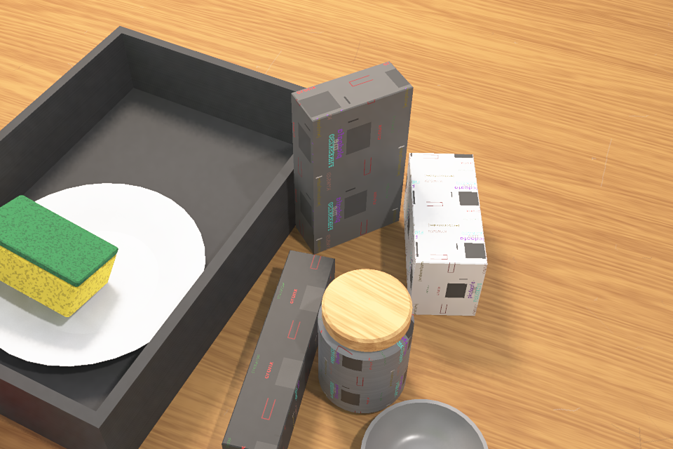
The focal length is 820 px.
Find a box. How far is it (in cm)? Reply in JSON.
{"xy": [443, 234], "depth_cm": 67.6}
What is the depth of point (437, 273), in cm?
66.7
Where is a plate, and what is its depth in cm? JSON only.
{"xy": [131, 287], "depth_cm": 71.7}
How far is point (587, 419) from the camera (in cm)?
64.8
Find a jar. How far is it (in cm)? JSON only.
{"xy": [364, 340], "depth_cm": 57.2}
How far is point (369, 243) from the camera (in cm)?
76.3
